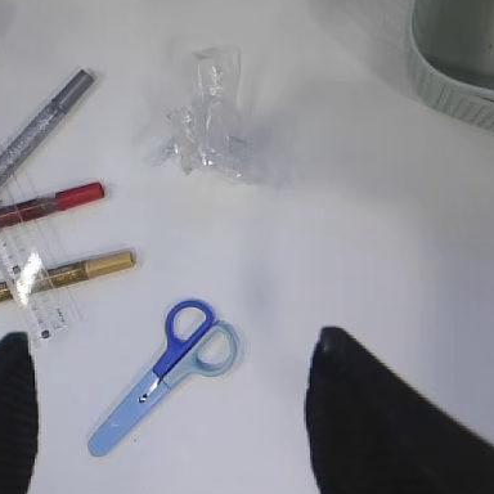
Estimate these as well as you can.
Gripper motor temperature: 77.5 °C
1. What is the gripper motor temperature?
The gripper motor temperature is 77.5 °C.
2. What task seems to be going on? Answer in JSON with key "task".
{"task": "picking up or tidying items on a white table"}
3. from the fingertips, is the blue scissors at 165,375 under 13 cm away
no
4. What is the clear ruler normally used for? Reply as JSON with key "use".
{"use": "measuring lengths and drawing straight lines"}
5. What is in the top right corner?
It is a grey-green container, partly in view.
